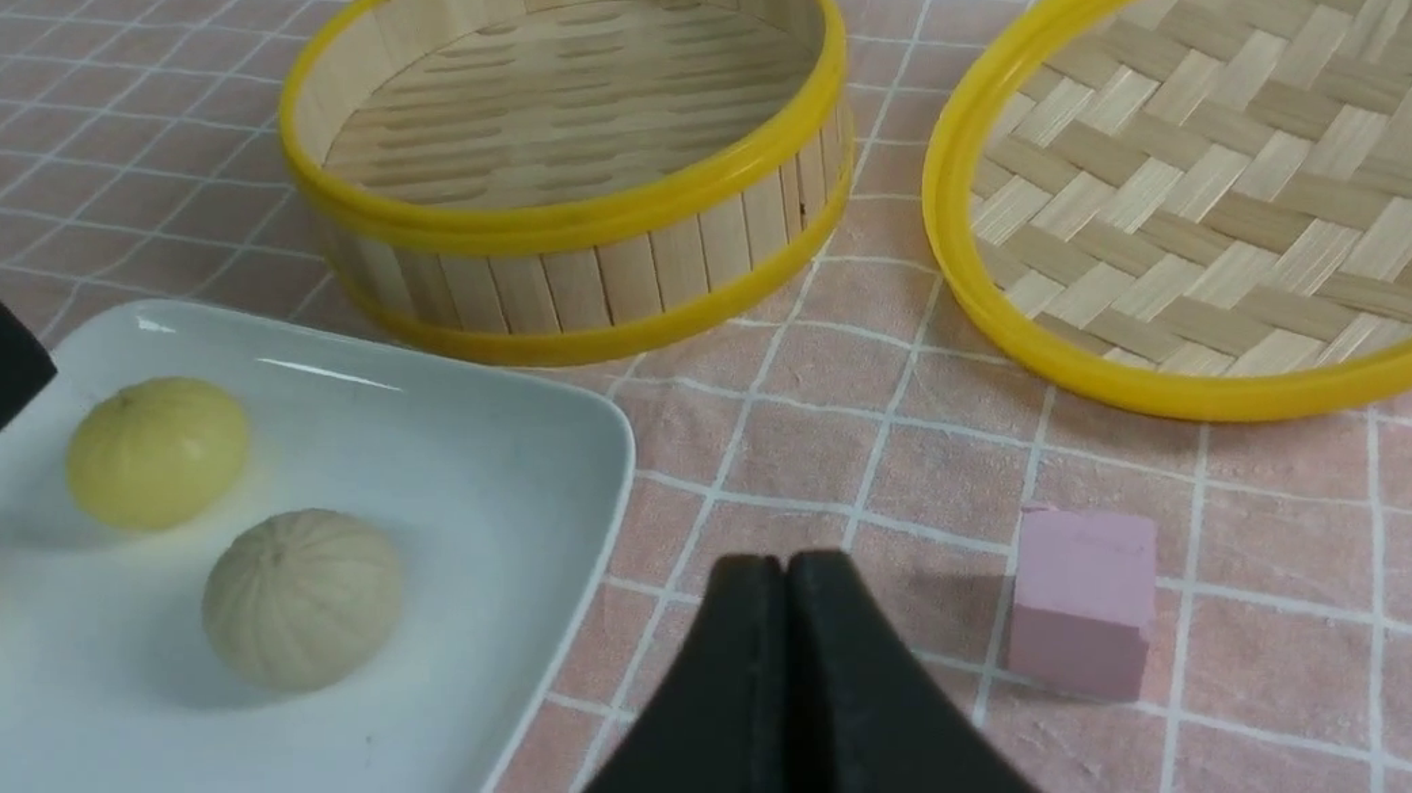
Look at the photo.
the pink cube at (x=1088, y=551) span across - 34 millimetres
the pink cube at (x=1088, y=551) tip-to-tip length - 48 millimetres
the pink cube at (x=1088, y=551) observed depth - 320 millimetres
